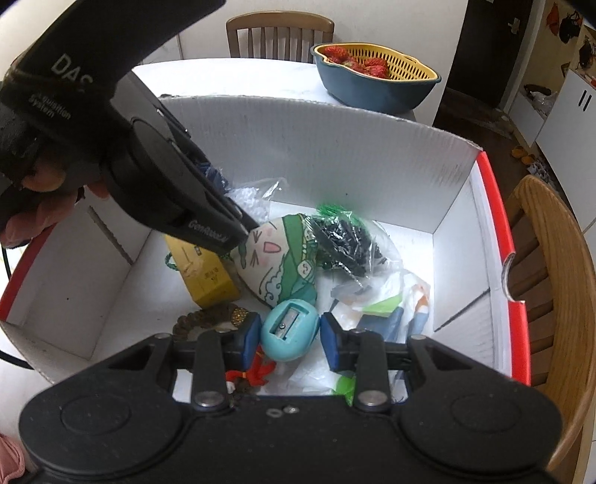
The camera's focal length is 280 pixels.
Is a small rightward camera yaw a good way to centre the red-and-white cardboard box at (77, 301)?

no

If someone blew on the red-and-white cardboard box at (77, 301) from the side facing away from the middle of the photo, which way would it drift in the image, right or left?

right

